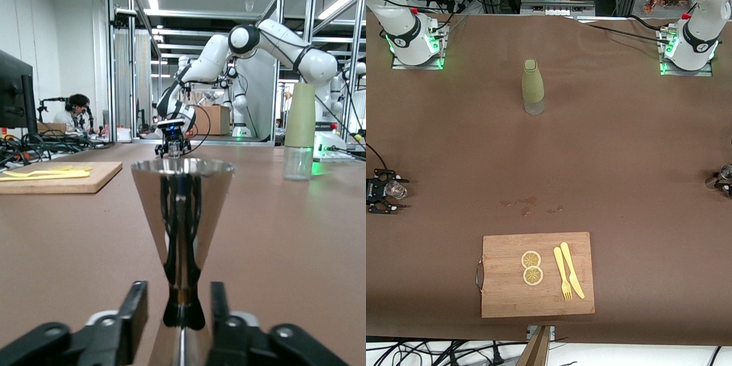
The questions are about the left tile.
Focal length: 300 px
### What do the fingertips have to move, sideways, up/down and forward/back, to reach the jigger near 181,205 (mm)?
right 4 mm, up 57 mm, back 37 mm

